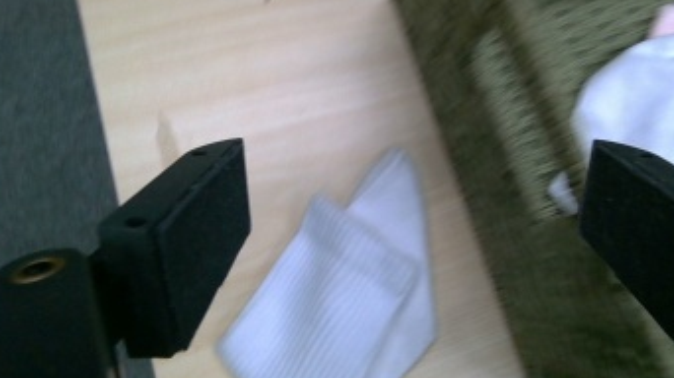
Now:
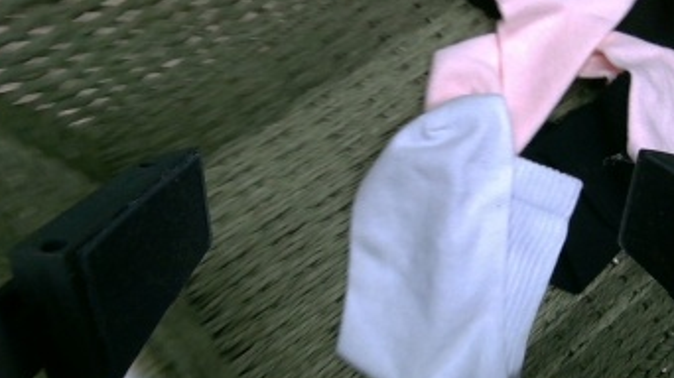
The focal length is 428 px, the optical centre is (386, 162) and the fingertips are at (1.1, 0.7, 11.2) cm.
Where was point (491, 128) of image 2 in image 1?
out of view
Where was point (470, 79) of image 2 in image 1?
out of view
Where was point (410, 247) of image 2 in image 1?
[627, 128]
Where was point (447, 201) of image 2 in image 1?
[669, 100]
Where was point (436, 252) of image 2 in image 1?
[653, 133]
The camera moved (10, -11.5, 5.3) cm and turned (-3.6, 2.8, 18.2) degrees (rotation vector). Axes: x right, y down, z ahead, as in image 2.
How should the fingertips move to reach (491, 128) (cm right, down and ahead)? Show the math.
In image 1: out of view, so can't triangulate
Depth by eye ~ 19.7 cm
Right of the camera = (x - centre x) * depth / focal length = (491 - 386) * 19.7 / 428 = 4.8 cm
Down from the camera = (y - centre y) * depth / focal length = (128 - 162) * 19.7 / 428 = -1.6 cm
From the fingertips = (right, down, depth) - fingertips = (4.8, -1.6, 19.7) - (1.1, 0.7, 11.2) = (3.7, -2.3, 8.5) cm
Between the fingers? no
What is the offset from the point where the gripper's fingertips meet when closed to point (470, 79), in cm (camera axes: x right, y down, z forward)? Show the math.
In image 1: out of view, so can't triangulate
Depth by eye ~ 22.5 cm
Right of the camera = (x - centre x) * depth / focal length = (470 - 386) * 22.5 / 428 = 4.4 cm
Down from the camera = (y - centre y) * depth / focal length = (79 - 162) * 22.5 / 428 = -4.4 cm
From the fingertips = (right, down, depth) - fingertips = (4.4, -4.4, 22.5) - (1.1, 0.7, 11.2) = (3.3, -5.1, 11.3) cm
Between the fingers? no
